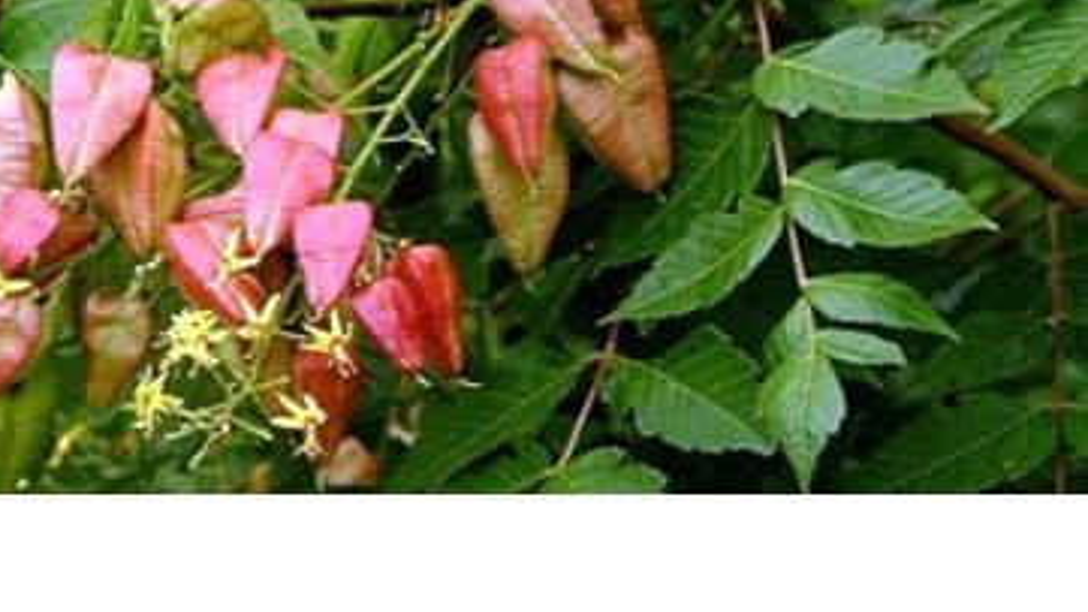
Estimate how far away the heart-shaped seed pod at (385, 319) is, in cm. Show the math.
Edges: (368, 282), (425, 372)
Real size ≈ 2.6 cm
Apparent size = sqrt((425 - 368)^2 + (372 - 282)^2) = 107 px
Focal length ≈ 3940 px
Distance = focal length * real size / apparent size = 3940 * 2.6 / 107 = 95.7 cm
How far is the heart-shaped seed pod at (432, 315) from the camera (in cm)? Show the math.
Edges: (406, 244), (461, 373)
Real size ≈ 3.5 cm
Apparent size = sqrt((461 - 406)^2 + (373 - 244)^2) = 140 px
Distance = focal length * real size / apparent size = 3940 * 3.5 / 140 = 98.5 cm
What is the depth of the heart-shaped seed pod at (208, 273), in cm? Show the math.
Edges: (183, 219), (242, 326)
Real size ≈ 3.0 cm
Apparent size = sqrt((242 - 183)^2 + (326 - 219)^2) = 122 px
Distance = focal length * real size / apparent size = 3940 * 3.0 / 122 = 96.9 cm
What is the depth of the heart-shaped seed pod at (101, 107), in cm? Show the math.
Edges: (72, 44), (72, 188)
Real size ≈ 3.5 cm
Apparent size = 188 - 44 = 144 px
Distance = focal length * real size / apparent size = 3940 * 3.5 / 144 = 95.8 cm
